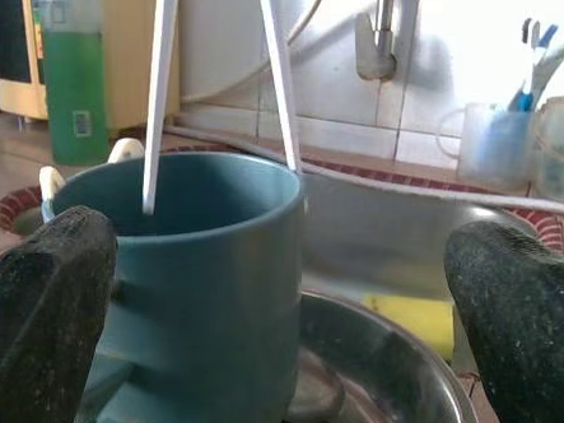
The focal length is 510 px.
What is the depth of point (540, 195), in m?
0.460
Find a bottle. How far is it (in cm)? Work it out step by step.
Location: (69, 13)
Edge pixels: (45, 79), (103, 75)
Apparent span = √((103 - 45)² + (79 - 75)²) = 58 px
True span ≈ 5.7 cm
Depth = focal length · true span / apparent span = 510 · 5.7 / 58 = 50.1 cm
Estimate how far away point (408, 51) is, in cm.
57.6
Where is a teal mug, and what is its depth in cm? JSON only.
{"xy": [191, 382], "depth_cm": 14.1}
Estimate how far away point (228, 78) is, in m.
0.697
